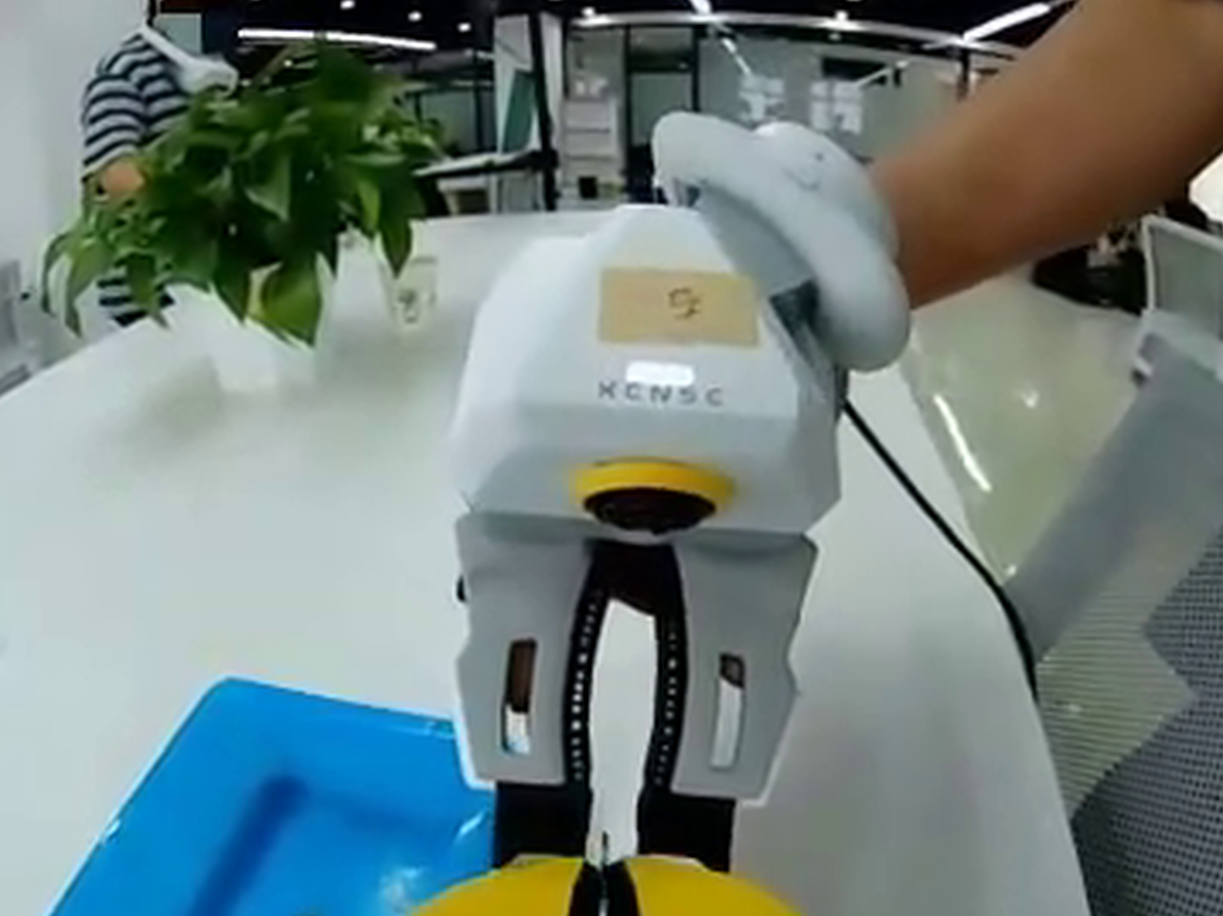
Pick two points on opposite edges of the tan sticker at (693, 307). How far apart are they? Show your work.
True span ≈ 2.5 cm
Opposite edges: (602, 305), (755, 309)
Span in pixels = √((755 - 602)² + (309 - 305)²) = 153 px
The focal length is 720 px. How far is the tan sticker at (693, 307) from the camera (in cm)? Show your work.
Distance = focal length · true span / span in pixels = 720 · 2.5 / 153 = 11.8 cm
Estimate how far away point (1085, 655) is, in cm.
30.9
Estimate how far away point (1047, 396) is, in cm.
265.3
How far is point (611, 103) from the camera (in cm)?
538.9
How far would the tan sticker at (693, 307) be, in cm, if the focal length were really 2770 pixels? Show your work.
Distance = focal length · true span / span in pixels = 2770 · 2.5 / 153 = 45.3 cm
